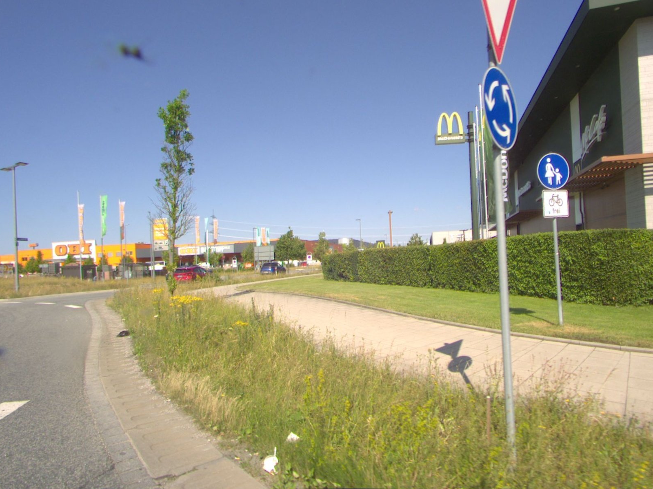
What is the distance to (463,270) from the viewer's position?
515 inches

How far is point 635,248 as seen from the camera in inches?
333

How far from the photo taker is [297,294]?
14.5m

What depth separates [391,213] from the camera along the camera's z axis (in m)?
40.0

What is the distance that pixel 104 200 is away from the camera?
152 ft

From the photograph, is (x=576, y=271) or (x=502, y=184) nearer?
(x=576, y=271)

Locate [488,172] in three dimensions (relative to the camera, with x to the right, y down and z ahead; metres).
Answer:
(8.82, -3.72, 21.36)

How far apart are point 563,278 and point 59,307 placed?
610 inches

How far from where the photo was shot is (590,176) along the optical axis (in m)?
15.3

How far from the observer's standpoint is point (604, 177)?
606 inches

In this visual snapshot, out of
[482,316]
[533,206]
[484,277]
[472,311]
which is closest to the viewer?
[482,316]

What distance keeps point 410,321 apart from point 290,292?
7.57 m

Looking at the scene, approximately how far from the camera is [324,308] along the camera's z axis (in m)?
10.8

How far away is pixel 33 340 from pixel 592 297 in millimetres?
11795

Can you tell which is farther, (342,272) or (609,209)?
(342,272)

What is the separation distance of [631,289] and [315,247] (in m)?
47.8

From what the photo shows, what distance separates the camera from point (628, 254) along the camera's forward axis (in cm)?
852

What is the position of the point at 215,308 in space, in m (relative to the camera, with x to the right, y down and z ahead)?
(-2.61, 1.47, 9.63)

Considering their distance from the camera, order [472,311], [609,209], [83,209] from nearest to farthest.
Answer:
[472,311], [609,209], [83,209]

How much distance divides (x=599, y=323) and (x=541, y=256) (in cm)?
341

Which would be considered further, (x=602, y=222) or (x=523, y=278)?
(x=602, y=222)

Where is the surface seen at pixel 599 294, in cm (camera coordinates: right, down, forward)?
(637, 112, 898)

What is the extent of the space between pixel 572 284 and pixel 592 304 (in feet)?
2.13
